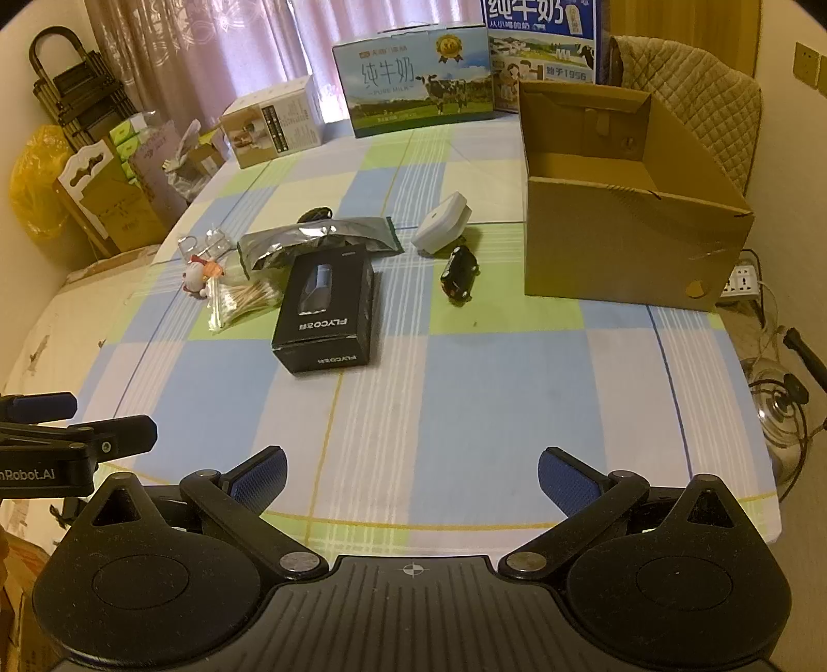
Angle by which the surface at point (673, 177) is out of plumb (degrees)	2°
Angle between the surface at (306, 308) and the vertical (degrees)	89°
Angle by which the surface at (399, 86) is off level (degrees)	89°
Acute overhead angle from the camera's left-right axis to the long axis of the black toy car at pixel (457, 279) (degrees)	70°
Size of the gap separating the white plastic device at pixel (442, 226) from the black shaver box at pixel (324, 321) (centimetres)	6 centimetres
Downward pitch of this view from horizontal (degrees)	51°
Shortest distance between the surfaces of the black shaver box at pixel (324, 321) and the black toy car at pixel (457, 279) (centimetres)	6 centimetres
